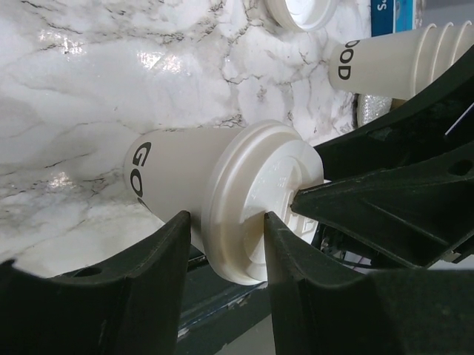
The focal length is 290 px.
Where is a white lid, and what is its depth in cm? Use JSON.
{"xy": [267, 163], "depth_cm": 13.1}
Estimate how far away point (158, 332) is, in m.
0.08
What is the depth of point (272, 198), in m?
0.14
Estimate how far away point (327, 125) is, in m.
0.43
